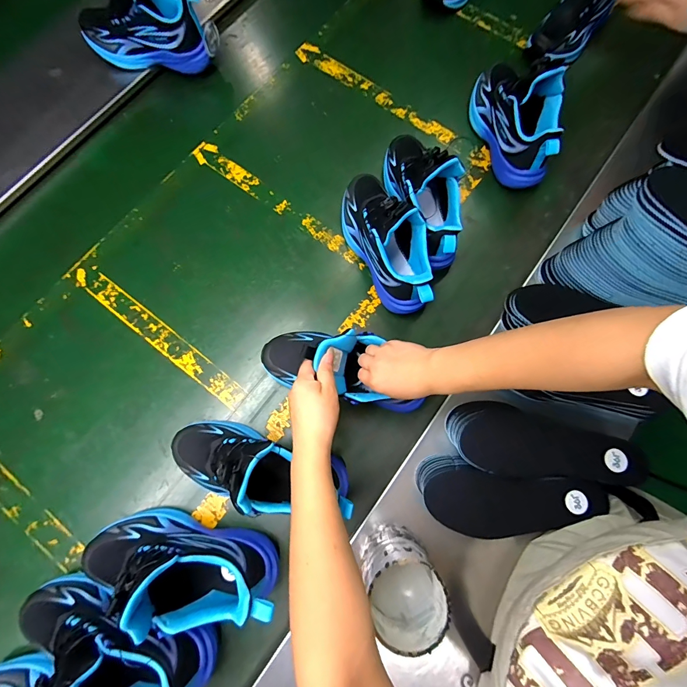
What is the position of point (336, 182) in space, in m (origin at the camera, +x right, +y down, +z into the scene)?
(-0.012, -0.283, 0.599)

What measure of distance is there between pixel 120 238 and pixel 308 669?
0.637 metres

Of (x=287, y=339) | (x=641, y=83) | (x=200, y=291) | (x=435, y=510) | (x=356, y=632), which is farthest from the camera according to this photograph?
(x=641, y=83)

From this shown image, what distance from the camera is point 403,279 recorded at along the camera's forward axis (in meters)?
0.463

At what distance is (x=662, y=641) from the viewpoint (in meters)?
0.182

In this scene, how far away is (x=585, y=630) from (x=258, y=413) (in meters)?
0.414

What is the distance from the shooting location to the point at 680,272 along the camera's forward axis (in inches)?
15.91

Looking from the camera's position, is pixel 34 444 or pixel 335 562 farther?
pixel 34 444

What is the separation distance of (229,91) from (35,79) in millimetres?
343

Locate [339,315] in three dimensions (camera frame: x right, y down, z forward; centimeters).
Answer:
(-0.6, -4.6, 55.8)

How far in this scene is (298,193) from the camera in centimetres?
60.0

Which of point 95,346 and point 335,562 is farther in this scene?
point 95,346

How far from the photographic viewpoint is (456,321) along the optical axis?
572 millimetres

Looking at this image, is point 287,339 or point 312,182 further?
point 312,182

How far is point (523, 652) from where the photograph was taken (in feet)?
0.699

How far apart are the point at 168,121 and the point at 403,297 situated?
0.574 m

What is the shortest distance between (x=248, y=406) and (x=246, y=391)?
24 mm

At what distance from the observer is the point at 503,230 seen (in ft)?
1.955

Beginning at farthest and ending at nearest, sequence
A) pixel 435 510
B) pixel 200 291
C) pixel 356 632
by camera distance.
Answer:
pixel 200 291, pixel 435 510, pixel 356 632

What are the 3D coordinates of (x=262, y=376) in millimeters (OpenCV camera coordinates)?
(-123, 50, 520)

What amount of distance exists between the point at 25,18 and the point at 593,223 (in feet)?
8.985

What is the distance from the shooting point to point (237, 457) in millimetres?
374

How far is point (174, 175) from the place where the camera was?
608 millimetres
